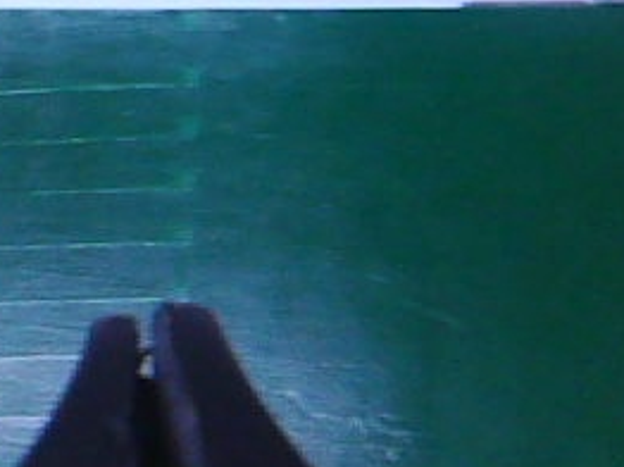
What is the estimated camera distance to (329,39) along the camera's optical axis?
0.314m

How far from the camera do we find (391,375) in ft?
0.957

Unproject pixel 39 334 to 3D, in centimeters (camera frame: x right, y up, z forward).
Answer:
(-6.9, -2.6, 29.7)

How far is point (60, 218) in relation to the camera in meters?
0.304

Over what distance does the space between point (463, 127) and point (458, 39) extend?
0.96 inches

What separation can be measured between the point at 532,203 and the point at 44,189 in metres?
0.124

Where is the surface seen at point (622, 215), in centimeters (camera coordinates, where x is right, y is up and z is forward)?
(7.4, 0.5, 30.0)

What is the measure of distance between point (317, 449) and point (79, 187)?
0.089m

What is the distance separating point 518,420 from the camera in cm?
28.8

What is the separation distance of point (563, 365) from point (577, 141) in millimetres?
56

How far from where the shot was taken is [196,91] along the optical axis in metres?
0.312

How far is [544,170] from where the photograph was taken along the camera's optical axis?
303 mm

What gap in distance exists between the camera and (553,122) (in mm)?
306

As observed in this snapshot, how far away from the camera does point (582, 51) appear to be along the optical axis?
311mm

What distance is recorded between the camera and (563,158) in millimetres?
304

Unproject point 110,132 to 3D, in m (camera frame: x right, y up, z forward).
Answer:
(-0.053, 0.027, 0.310)

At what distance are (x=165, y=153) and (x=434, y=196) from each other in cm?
7.0
